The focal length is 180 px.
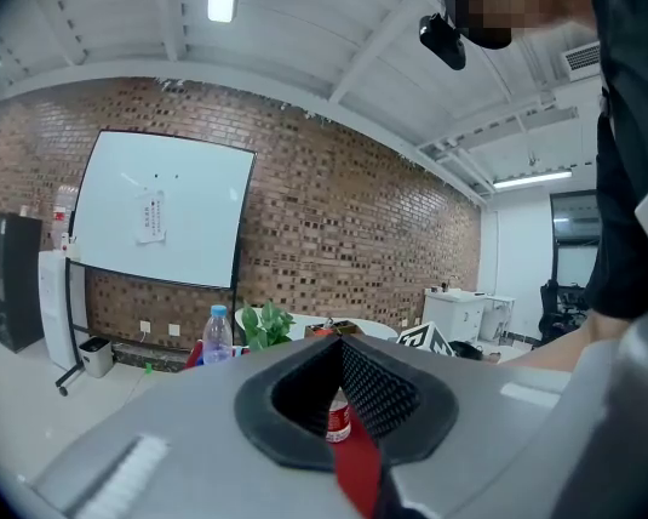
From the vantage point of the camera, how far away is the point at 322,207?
1614mm

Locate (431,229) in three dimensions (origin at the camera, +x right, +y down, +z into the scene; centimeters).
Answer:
(148.1, -39.7, 224.5)

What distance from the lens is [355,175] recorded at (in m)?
1.73

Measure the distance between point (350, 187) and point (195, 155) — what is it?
134.1 cm

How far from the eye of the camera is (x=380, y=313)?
1.96 metres

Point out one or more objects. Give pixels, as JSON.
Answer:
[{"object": "red-labelled bottle", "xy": [336, 416]}]

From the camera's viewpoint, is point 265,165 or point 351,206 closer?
point 265,165

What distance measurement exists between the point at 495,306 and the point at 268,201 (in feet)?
13.12

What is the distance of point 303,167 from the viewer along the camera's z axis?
1.52 metres

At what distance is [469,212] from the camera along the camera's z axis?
2713mm

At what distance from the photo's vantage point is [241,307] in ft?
4.59

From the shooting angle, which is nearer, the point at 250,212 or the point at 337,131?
the point at 250,212

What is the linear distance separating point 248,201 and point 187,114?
0.97 meters

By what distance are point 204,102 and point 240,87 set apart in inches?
14.31

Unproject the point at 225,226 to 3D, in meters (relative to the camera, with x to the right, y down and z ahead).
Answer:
(-0.605, -0.198, 1.049)

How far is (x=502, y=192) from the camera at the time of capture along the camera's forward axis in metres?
2.55

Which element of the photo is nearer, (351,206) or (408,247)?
(351,206)

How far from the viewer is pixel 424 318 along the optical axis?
7.257 ft
